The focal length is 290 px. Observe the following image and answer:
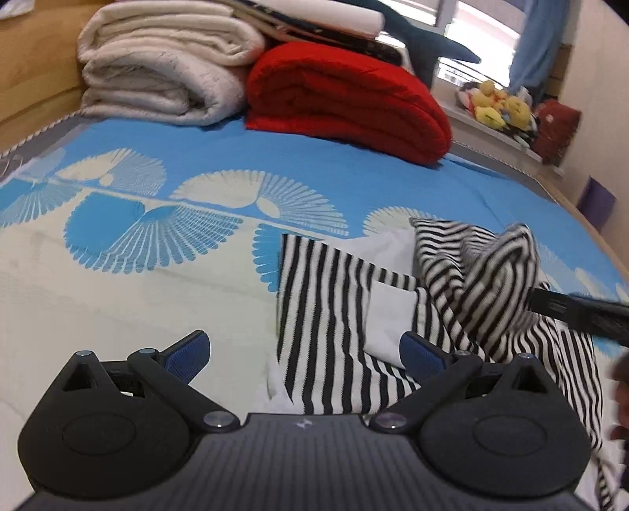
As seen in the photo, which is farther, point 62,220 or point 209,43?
point 209,43

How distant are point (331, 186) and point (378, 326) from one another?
326 millimetres

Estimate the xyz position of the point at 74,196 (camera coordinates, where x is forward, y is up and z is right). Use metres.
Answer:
(0.366, 0.114, -0.392)

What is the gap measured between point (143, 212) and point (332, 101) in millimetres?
523

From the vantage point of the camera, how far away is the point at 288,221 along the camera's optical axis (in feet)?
1.36

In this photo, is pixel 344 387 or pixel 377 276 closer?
pixel 344 387

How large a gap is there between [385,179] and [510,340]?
1.455ft

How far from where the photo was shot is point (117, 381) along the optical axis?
0.08m

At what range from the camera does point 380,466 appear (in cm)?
4.5

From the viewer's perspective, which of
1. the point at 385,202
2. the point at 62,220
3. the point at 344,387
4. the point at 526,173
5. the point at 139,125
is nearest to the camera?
the point at 344,387

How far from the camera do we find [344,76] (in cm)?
58.2

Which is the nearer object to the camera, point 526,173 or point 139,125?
point 139,125

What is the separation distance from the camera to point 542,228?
0.65 meters

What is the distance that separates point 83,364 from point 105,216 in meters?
0.37

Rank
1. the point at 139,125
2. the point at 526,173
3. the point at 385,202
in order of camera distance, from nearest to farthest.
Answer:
1. the point at 385,202
2. the point at 139,125
3. the point at 526,173

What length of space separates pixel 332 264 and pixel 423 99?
0.57 m

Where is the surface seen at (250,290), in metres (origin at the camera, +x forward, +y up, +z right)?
(0.308, -0.029, -0.061)

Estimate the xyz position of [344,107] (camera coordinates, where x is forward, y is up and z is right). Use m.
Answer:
(0.651, 0.391, 0.095)

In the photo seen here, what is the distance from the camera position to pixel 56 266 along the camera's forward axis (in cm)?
26.3

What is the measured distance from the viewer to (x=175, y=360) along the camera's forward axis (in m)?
0.10

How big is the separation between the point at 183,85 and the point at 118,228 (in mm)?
497

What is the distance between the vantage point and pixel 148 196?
15.76 inches

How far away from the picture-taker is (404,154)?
733 millimetres
